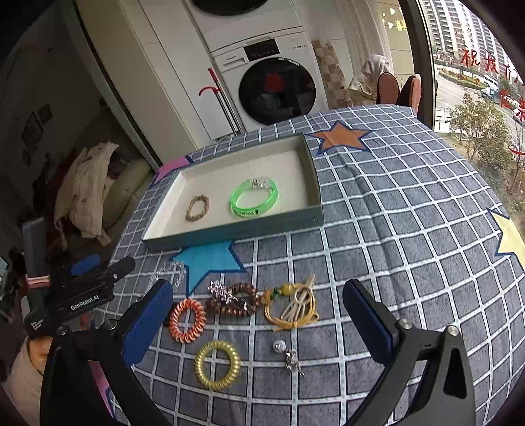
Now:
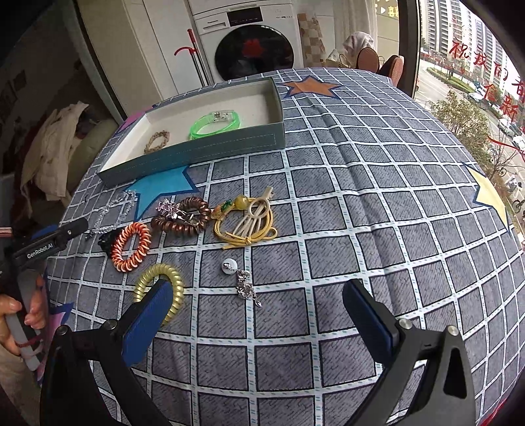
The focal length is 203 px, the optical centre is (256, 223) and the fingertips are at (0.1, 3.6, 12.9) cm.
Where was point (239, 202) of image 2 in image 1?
[285, 289]
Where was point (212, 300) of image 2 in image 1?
[264, 371]
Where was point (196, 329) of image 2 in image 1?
[251, 392]
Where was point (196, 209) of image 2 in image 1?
[246, 294]
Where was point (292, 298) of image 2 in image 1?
[329, 370]
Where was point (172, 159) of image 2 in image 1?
[217, 235]
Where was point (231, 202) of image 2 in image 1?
[278, 290]
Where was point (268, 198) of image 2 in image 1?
[311, 285]
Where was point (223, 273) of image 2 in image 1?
[274, 351]
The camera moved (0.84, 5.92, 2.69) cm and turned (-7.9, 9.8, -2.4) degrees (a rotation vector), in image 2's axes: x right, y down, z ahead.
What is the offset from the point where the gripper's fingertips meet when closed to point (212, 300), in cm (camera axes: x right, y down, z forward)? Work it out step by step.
In image 1: (264, 371)
Lens distortion: too large to triangulate
Depth ~ 14.4 cm
Right of the camera ~ -3.4 cm
Down from the camera ~ 5.9 cm
Offset = (right, down, depth) - fingertips = (-3.4, 5.9, 14.4) - (0.1, 3.6, 12.9) = (-3.5, 2.3, 1.5) cm
Would the fingertips close on that exact spot? no
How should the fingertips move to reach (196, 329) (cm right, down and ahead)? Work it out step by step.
In image 1: (251, 392)
Lens distortion: too large to triangulate
Depth ~ 13.3 cm
Right of the camera ~ -4.6 cm
Down from the camera ~ 8.0 cm
Offset = (right, down, depth) - fingertips = (-4.6, 8.0, 13.3) - (0.1, 3.6, 12.9) = (-4.7, 4.4, 0.4) cm
Would the fingertips close on that exact spot? no
